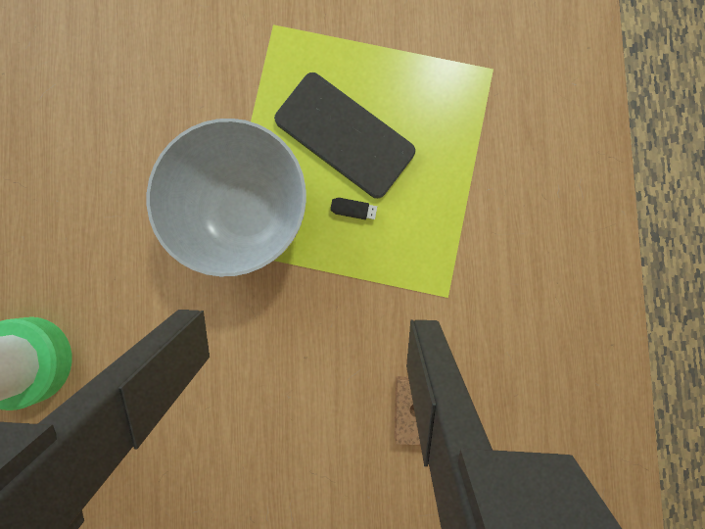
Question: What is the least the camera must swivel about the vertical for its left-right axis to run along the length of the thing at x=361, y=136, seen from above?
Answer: 37°

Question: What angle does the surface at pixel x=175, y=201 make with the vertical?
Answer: 29°

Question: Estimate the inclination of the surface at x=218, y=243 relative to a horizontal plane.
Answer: 41°

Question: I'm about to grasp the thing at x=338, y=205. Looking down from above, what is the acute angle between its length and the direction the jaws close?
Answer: 9°

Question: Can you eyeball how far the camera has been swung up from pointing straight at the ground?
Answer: 3°

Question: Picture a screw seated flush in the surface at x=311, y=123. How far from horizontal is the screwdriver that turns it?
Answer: 90°

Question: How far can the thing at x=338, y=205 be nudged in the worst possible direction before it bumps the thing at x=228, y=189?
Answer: 3 centimeters

